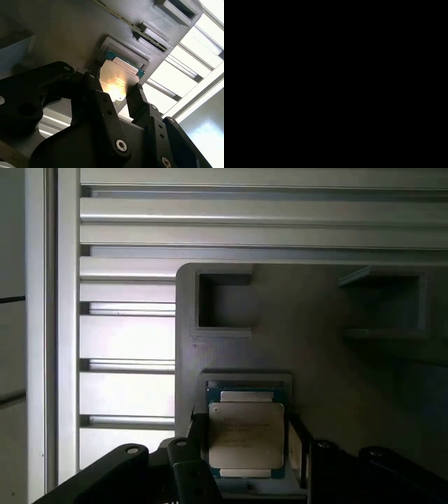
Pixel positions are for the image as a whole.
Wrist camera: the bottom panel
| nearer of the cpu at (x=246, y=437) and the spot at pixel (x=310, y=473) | the spot at pixel (x=310, y=473) |
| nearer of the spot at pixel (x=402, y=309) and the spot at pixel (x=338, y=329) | the spot at pixel (x=402, y=309) |
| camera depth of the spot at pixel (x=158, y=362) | 0.191 m |
